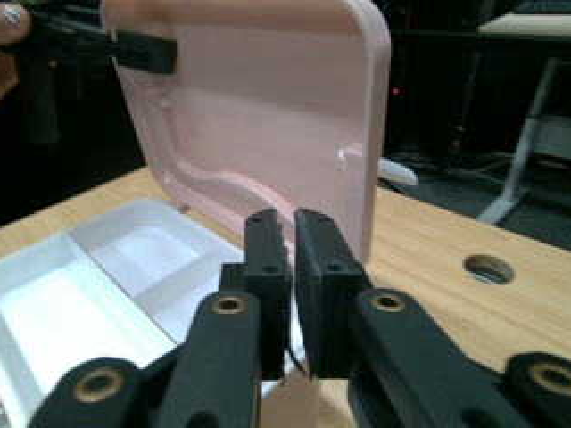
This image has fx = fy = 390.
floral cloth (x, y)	no floral cloth visible
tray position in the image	(56, 302)
